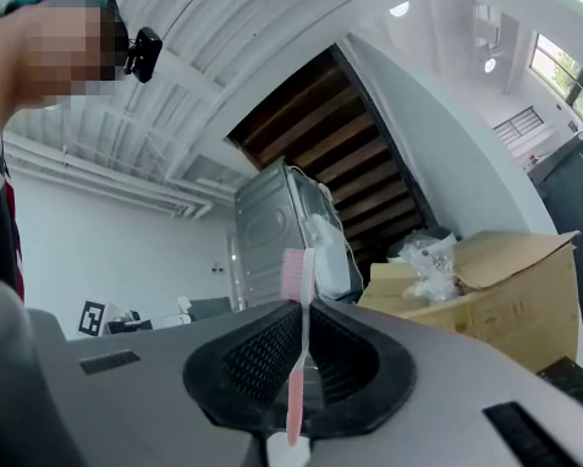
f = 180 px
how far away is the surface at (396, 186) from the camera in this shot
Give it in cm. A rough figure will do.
177
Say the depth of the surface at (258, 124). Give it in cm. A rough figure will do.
154
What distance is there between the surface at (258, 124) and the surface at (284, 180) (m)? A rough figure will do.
0.94
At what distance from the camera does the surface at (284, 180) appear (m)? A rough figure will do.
1.00
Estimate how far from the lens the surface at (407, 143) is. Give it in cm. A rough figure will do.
137
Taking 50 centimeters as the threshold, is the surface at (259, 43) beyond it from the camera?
yes
